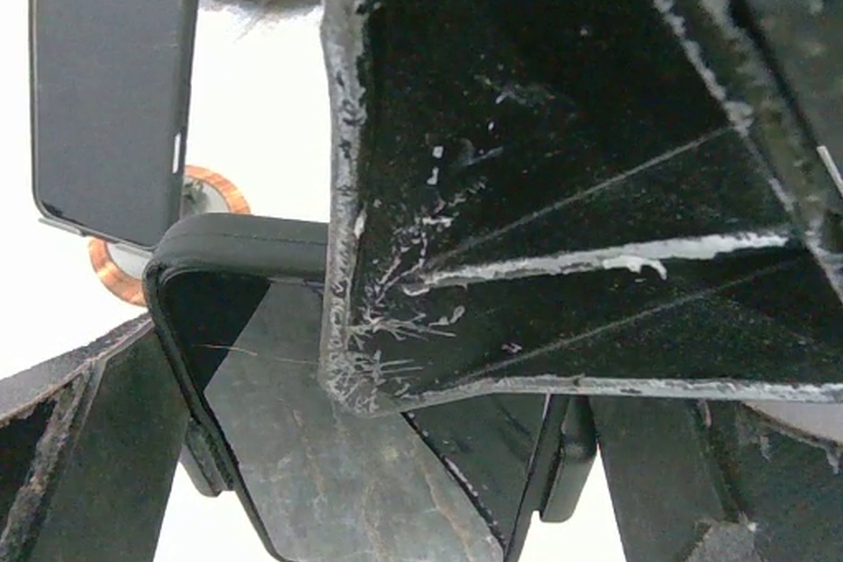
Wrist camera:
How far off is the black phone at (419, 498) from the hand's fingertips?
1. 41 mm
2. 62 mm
1
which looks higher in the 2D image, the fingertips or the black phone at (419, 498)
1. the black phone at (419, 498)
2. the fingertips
2
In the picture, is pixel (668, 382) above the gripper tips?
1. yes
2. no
2
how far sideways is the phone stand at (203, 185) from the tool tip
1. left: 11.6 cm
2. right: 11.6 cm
1
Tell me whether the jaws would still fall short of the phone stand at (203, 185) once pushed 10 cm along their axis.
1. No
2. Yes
2
